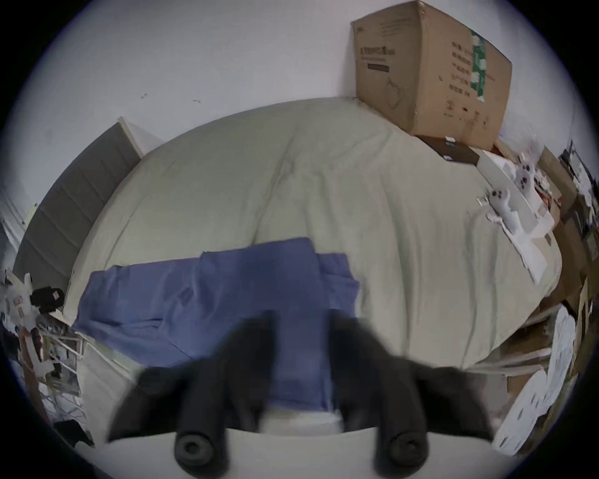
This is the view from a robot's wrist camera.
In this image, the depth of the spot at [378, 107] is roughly 60.1 cm.
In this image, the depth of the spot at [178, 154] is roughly 58.7 cm.
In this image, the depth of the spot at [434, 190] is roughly 29.4 cm.
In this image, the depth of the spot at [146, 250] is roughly 30.1 cm.
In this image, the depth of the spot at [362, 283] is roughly 21.4 cm.
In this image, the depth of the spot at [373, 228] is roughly 25.9 cm.
